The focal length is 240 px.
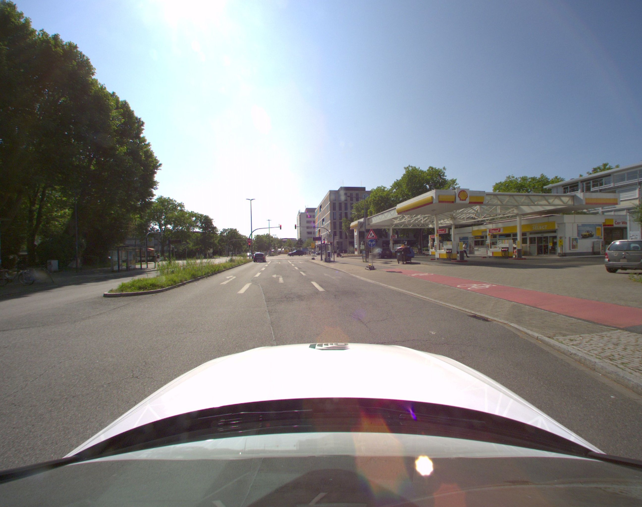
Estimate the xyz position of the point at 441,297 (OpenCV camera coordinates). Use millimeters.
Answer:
(3764, 1436, 7760)

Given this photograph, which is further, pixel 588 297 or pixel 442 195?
pixel 442 195

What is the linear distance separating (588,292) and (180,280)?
49.6 feet

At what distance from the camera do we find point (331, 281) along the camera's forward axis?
12453 mm

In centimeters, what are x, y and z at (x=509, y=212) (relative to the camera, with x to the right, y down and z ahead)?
(2139, -459, 2785)

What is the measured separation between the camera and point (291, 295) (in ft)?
27.8

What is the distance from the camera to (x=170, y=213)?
231 feet

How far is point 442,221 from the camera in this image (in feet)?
135

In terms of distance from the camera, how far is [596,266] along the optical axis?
14869 millimetres

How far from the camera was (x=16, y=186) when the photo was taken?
51.9ft

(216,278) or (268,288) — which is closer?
(268,288)

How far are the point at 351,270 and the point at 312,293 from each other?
382 inches

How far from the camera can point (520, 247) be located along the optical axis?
24045mm

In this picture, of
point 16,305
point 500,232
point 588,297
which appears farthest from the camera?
point 500,232

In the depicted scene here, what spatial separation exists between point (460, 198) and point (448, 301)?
50.3 feet

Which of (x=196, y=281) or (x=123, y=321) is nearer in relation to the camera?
(x=123, y=321)

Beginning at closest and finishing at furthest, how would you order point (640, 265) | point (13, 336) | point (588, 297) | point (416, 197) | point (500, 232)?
point (13, 336) < point (588, 297) < point (640, 265) < point (416, 197) < point (500, 232)

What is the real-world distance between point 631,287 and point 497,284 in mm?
3411

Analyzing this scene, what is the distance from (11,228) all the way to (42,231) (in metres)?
8.96

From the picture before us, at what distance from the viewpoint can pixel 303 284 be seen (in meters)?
11.4

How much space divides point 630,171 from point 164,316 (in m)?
56.9

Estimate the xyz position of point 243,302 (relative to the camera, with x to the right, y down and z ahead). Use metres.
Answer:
(-2.53, 1.52, 7.39)

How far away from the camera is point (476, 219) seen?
3924 centimetres
